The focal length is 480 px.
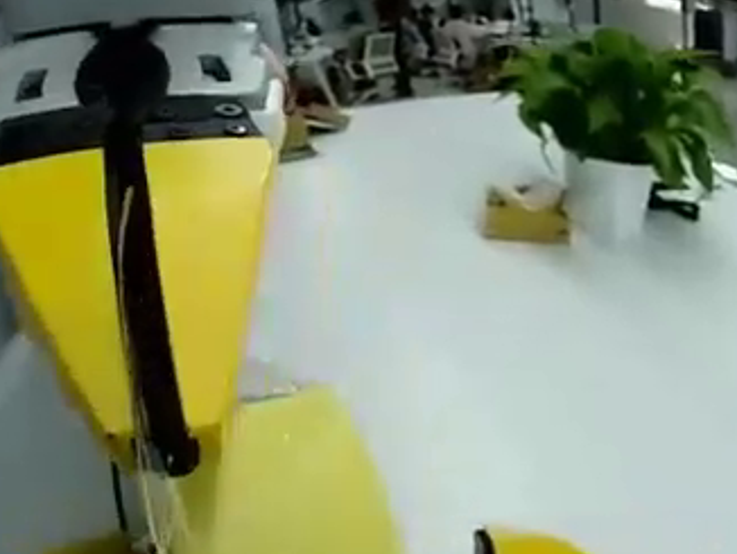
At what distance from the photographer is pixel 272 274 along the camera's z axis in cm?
69.3

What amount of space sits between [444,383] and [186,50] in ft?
1.346

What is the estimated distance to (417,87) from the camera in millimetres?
5497

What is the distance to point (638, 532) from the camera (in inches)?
11.52

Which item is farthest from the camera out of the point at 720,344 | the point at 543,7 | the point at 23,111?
the point at 543,7

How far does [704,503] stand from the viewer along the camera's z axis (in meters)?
0.298

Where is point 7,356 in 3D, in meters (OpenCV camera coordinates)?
(-0.308, 0.061, 0.322)

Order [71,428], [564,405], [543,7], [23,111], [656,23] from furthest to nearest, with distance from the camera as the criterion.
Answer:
[543,7]
[656,23]
[564,405]
[71,428]
[23,111]

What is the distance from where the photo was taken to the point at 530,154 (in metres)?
1.081

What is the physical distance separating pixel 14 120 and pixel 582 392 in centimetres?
47.9

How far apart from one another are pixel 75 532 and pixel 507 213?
0.667 m

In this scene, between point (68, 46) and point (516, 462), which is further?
point (516, 462)

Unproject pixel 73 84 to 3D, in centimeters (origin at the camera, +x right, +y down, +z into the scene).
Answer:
(-6.8, -4.8, 9.2)

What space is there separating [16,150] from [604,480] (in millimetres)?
425

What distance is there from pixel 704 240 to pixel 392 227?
550mm

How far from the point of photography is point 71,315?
58mm

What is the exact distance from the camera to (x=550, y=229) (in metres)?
0.680

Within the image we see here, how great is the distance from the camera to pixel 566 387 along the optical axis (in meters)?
0.440

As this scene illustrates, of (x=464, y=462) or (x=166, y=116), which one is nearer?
(x=166, y=116)

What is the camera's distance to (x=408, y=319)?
1.854 ft

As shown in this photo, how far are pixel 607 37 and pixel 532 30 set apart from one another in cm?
557.3

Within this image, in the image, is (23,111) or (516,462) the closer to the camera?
(23,111)

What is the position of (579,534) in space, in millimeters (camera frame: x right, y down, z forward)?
(169, 191, 303)
